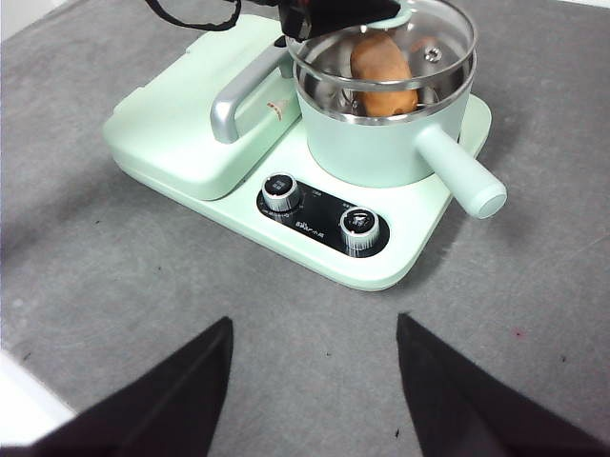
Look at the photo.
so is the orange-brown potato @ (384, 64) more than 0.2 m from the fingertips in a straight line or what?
yep
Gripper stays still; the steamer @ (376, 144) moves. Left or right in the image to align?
left
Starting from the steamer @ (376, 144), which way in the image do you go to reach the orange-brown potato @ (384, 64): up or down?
up
